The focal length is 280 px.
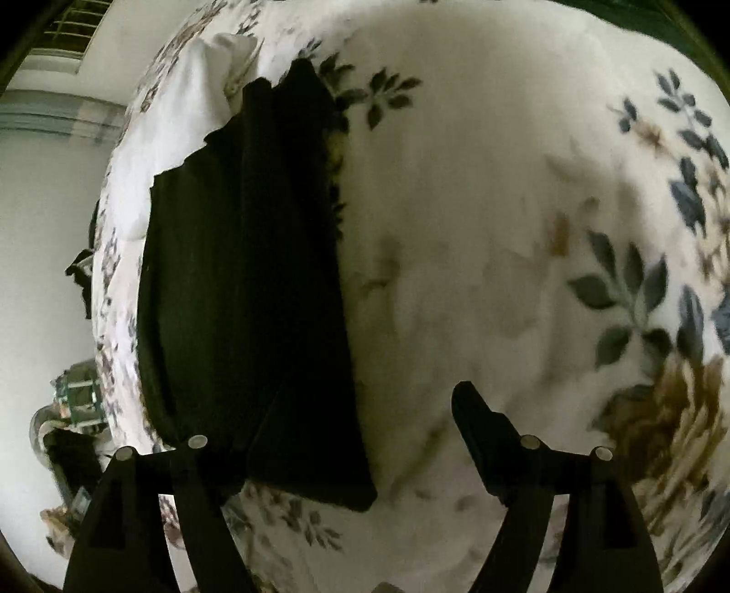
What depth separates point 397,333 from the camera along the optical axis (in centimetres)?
16.1

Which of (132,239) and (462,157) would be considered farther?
(132,239)

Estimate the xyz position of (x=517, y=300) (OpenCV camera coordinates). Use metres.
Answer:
(0.079, -0.004, 0.132)

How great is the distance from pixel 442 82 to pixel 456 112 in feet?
0.101

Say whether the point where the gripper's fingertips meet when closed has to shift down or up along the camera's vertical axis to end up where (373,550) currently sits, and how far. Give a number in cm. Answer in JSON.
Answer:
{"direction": "down", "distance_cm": 16.1}

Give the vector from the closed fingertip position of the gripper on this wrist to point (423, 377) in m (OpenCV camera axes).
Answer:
(0.031, 0.002, 0.025)

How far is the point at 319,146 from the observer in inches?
6.95

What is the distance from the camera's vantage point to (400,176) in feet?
0.520

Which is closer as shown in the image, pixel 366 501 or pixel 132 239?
pixel 366 501

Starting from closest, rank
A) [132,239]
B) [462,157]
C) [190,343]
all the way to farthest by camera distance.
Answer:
[462,157]
[190,343]
[132,239]

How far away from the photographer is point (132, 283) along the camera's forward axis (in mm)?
368

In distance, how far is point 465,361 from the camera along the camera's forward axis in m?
0.144

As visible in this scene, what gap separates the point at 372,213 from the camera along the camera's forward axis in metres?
0.166

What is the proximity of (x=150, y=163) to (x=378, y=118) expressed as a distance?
1.060ft

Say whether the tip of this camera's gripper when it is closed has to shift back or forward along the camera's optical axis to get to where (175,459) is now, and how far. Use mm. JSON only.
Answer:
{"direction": "back", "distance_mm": 70}

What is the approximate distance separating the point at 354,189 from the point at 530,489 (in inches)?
7.05

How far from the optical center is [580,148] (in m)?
0.106

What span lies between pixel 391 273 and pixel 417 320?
3.2 cm

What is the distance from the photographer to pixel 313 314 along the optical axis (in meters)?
0.164

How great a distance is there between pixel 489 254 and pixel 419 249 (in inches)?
1.57

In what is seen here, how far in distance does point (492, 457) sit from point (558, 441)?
92 mm

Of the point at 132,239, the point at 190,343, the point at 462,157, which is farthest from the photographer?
the point at 132,239

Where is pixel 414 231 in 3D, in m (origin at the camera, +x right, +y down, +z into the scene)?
(0.028, -0.045, 0.156)

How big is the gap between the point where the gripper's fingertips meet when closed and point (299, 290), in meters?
0.069

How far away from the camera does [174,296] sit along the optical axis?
0.701ft

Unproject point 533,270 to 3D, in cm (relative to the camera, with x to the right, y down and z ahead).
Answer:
(8.8, -2.0, 12.7)
